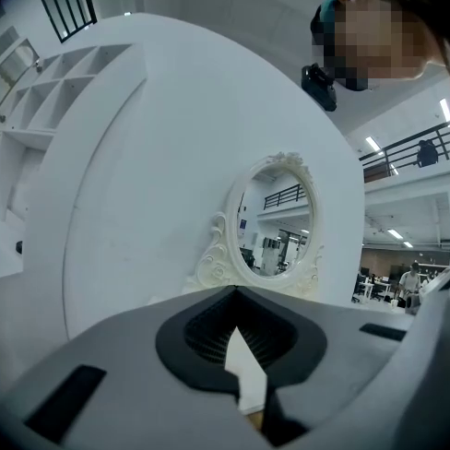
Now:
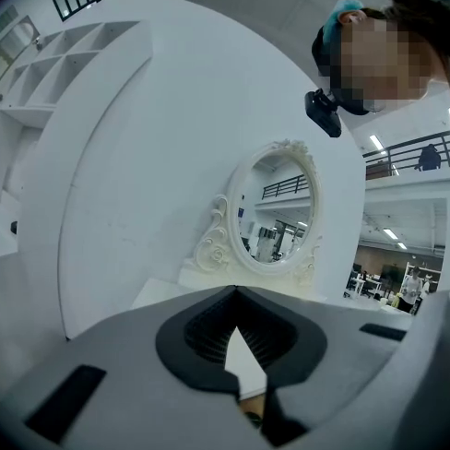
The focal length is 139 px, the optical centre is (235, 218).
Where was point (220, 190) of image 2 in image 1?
[219, 207]
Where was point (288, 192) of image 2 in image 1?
[289, 201]
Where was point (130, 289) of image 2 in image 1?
[134, 307]
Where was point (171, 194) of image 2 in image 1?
[170, 213]
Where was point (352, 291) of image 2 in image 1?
[362, 296]
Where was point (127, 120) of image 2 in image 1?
[125, 142]
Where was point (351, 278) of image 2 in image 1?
[359, 283]
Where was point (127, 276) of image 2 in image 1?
[131, 294]
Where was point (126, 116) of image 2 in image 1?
[124, 138]
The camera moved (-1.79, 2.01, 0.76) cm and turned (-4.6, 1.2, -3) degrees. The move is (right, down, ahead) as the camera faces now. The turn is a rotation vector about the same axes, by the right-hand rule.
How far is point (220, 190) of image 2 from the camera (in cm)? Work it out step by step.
Same point in image 1: (219, 207)
Lens distortion: small
Corrected for the turn = (219, 207) rotated by (4.6, -1.2, 3) degrees = (217, 195)
Shift in y = 195 − 190 = 5 px, too small to triangulate
Depth by eye ≈ 59.5 cm
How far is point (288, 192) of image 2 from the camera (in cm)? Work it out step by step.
Same point in image 1: (289, 201)
Lens distortion: small
Corrected for the turn = (289, 201) rotated by (4.6, -1.2, 3) degrees = (287, 193)
Shift in x = 287 − 288 = -1 px, too small to triangulate
Depth by eye ≈ 69.9 cm
